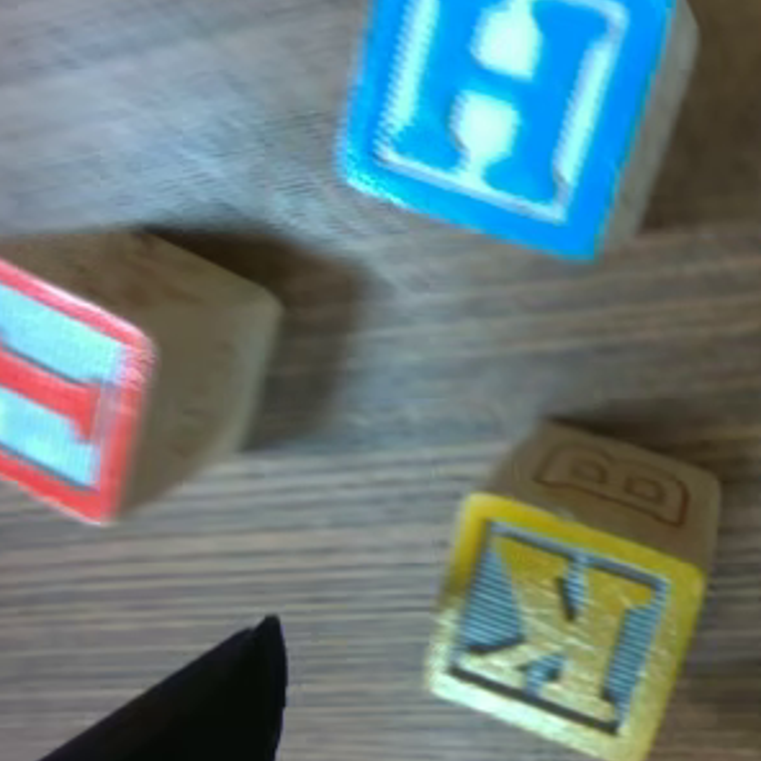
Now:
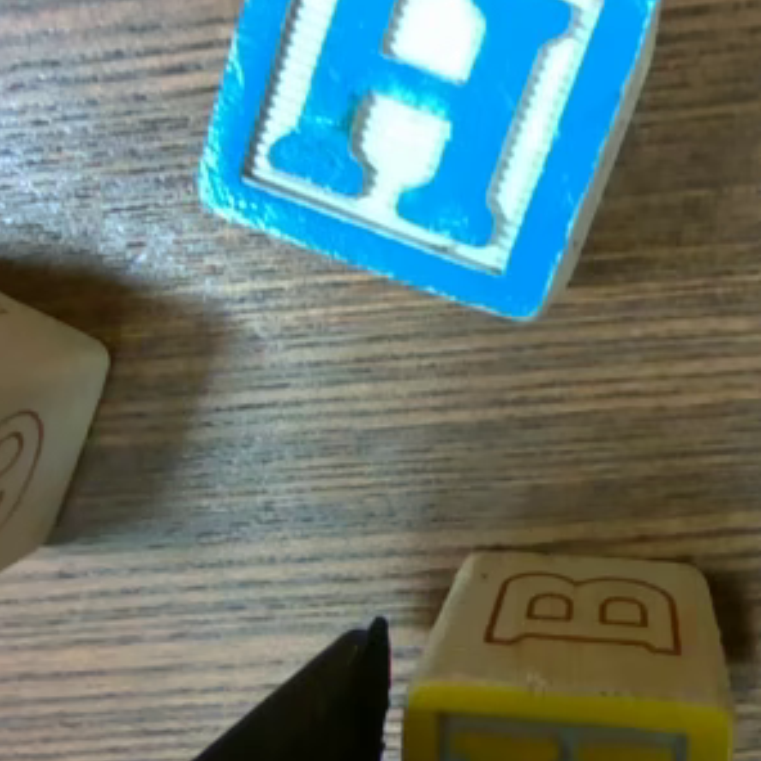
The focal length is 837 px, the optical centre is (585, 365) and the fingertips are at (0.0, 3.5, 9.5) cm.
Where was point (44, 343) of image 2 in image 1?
[235, 294]
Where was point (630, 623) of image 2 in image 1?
[648, 498]
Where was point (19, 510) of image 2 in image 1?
[219, 421]
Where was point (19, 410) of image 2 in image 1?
[221, 343]
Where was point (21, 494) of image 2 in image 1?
[221, 409]
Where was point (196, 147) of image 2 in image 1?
[338, 137]
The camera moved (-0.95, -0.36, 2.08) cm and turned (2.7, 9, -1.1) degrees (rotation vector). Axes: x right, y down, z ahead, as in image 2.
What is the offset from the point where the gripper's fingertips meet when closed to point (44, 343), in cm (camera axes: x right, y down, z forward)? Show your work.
In image 1: (235, 294)
Lens distortion: small, but the shift is too small to rely on once the turn is undone
Depth ≈ 9.6 cm
Right of the camera = (x − centre x) × depth / focal length = (44 − 585) × 9.6 / 837 = -6.2 cm
Down from the camera = (y − centre y) × depth / focal length = (343 − 365) × 9.6 / 837 = -0.3 cm
Offset = (right, down, depth) − fingertips = (-6.2, -0.3, 9.6) − (0.0, 3.5, 9.5) = (-6.2, -3.8, 0.1) cm
Between the fingers? no
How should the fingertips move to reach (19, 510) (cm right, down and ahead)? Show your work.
In image 1: (219, 421)
Lens distortion: small
Corrected for the turn = (219, 421) rotated by (-2.7, -9, 1.1) degrees = (46, 459)
Shift in y = 459 − 510 = -51 px
Pixels from centre = 459 − 365 = 94 px
Depth = (focal length × move down − pixels from centre × move ahead) / shift = (837 × (-0.36) − 94 × 2.08) / (-51) = (-301.32 − 195.52) / (-51) = -496.84 / (-51) = 9.7 cm
Right of the camera = (x − centre x) × depth / focal length = (19 − 585) × 9.7 / 837 = -6.6 cm
Down from the camera = (y − centre y) × depth / focal length = (510 − 365) × 9.7 / 837 = 1.7 cm
Offset = (right, down, depth) − fingertips = (-6.6, 1.7, 9.7) − (0.0, 3.5, 9.5) = (-6.6, -1.8, 0.2) cm
Between the fingers? no
